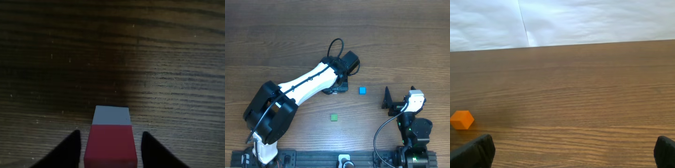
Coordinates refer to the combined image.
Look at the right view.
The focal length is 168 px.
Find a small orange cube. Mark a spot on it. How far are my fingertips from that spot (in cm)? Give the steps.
Where the fingertips would meet: pixel (573, 144), depth ≈ 9.9 cm
Small orange cube: pixel (460, 119), depth ≈ 30.8 cm
Forward = object depth - fingertip depth = 30.8 - 9.9 = 20.9 cm
Right of the fingertips ≈ -20.9 cm
Down from the fingertips ≈ 1.9 cm
Straight-line distance = √(forward² + right² + down²) = √(20.9² + (-20.9)² + 1.9²) = 29.6 cm
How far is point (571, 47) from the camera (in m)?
0.59
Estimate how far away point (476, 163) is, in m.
0.08
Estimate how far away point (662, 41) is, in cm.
55.8
